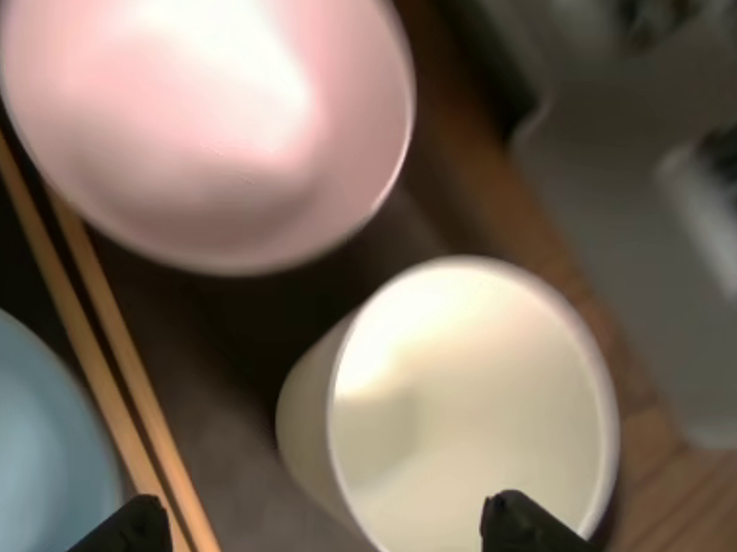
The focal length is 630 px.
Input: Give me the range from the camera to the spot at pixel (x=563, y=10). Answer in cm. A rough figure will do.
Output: 23
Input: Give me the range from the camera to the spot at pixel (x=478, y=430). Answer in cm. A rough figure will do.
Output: 18
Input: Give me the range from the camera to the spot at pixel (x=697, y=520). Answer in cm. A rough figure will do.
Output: 28
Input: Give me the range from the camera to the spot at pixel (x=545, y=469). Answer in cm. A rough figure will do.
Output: 16
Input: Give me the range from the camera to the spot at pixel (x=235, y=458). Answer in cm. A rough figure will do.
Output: 20
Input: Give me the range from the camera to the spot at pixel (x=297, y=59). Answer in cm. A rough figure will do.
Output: 23
